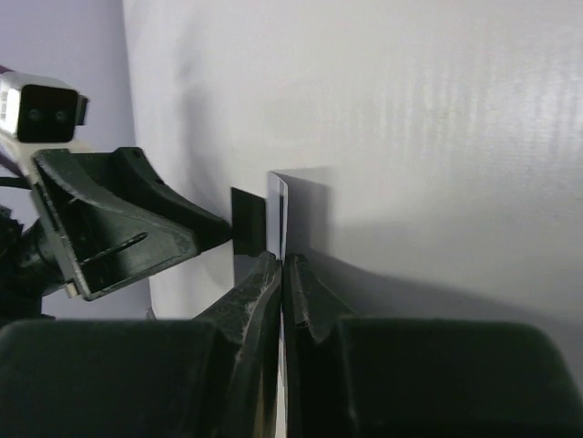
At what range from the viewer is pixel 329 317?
0.267ft

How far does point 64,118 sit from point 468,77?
27.7 centimetres

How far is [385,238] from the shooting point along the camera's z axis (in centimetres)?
11.5

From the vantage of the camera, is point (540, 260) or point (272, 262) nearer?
point (540, 260)

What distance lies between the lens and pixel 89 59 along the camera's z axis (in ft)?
2.054

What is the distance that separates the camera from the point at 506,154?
0.079 meters

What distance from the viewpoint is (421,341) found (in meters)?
0.033

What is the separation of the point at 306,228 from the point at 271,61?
0.268ft

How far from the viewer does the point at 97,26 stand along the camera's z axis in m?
0.623

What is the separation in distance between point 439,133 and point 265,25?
0.383ft

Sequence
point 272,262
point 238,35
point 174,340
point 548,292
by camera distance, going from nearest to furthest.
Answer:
1. point 174,340
2. point 548,292
3. point 272,262
4. point 238,35

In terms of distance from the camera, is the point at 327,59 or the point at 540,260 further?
the point at 327,59

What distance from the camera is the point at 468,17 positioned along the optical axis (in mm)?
84

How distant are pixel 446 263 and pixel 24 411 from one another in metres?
0.093

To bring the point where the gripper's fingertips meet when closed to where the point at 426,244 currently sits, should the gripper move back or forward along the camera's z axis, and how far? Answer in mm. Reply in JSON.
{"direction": "back", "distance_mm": 48}

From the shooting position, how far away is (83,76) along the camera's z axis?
24.65 inches

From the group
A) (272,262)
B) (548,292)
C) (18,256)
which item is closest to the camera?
(548,292)

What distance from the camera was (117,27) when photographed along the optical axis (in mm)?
637

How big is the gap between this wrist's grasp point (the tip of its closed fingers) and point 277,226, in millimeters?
16

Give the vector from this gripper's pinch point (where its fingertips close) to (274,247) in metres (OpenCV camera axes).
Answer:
(-0.004, -0.005, 0.009)

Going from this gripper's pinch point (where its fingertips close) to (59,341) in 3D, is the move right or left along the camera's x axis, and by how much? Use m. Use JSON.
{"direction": "left", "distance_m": 0.019}

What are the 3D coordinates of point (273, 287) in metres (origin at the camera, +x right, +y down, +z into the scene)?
(-0.004, 0.020, 0.102)

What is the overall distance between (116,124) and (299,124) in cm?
62.1

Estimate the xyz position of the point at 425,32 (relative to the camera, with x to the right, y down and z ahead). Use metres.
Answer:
(0.036, -0.049, 0.094)

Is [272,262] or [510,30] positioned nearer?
[510,30]

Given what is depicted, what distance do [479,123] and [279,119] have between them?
10.2 cm

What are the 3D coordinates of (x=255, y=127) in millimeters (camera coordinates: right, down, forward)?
(-18, -48, 193)
